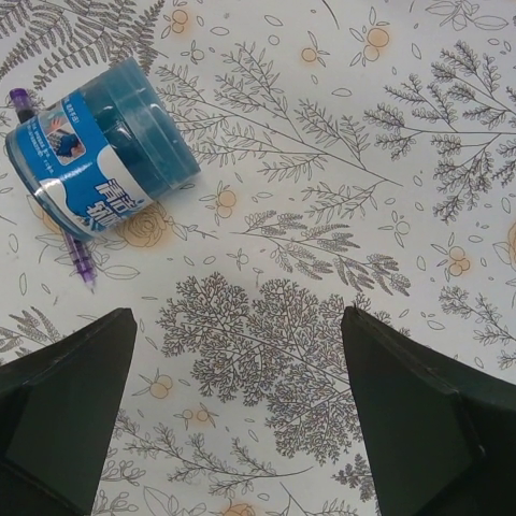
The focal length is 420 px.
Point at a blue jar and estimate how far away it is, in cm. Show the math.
Location: (103, 153)
Endpoints: (34, 196), (166, 113)
Span in the image = sqrt((166 - 34)^2 + (196 - 113)^2) = 156 px
Actual span ≈ 6.9 cm
Depth = focal length * actual span / span in the image = 420 * 6.9 / 156 = 18.6 cm
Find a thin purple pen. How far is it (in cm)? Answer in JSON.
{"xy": [80, 253], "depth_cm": 24.2}
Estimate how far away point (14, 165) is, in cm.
18.5
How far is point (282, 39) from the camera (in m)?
0.25
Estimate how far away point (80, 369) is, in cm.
10.0
